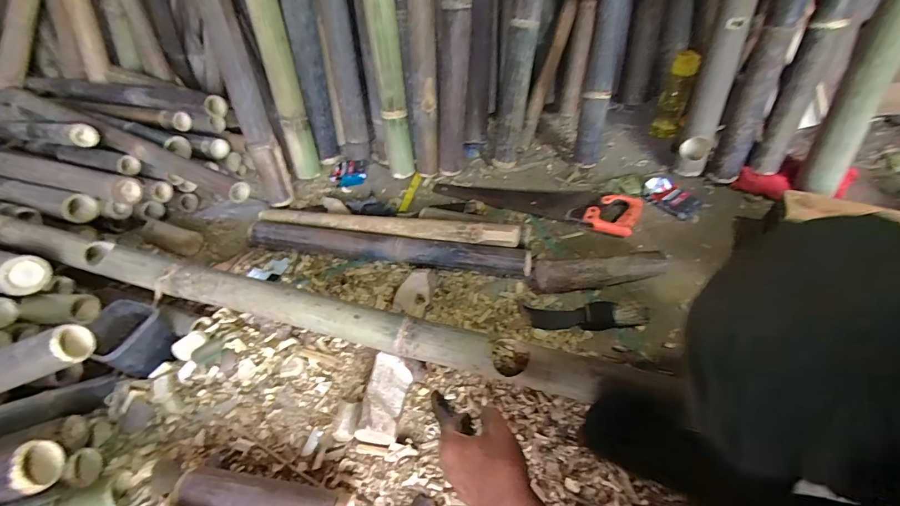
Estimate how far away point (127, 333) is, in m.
0.70
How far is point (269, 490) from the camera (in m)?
0.55
